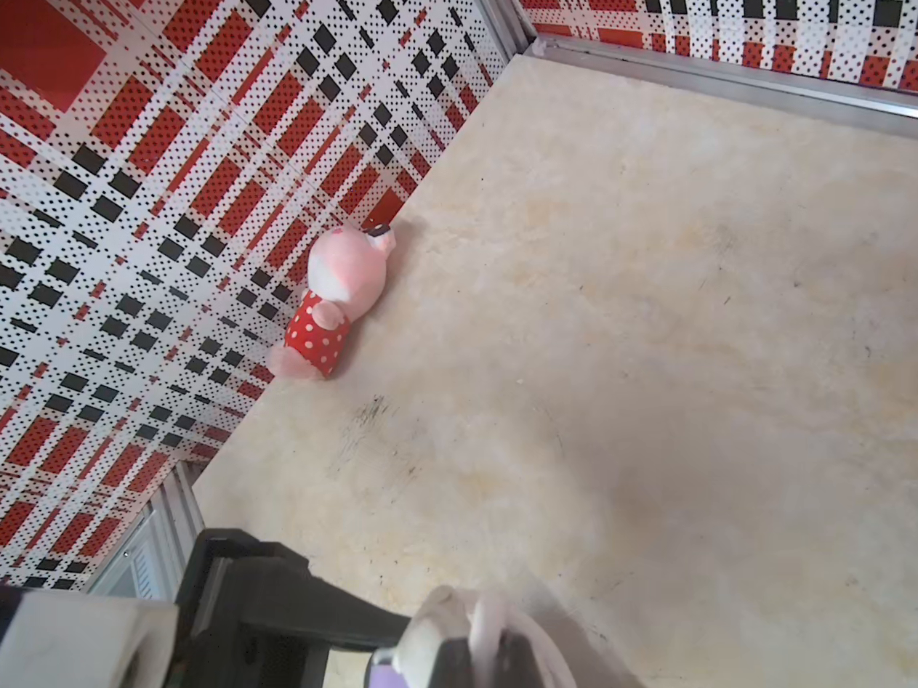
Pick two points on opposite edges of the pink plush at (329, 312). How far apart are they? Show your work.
Physical span ≈ 17.2 cm
Edge pixels: (303, 378), (361, 232)
Span in the image = sqrt((361 - 303)^2 + (378 - 232)^2) = 157 px
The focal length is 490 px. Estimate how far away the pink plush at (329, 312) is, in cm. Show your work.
Distance from the camera = focal length * physical span / span in the image = 490 * 17.2 / 157 = 53.7 cm
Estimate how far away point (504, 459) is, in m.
0.446
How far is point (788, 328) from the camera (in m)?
0.365
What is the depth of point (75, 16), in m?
0.440
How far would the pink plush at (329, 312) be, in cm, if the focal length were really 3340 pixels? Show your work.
Distance from the camera = focal length * physical span / span in the image = 3340 * 17.2 / 157 = 365.9 cm
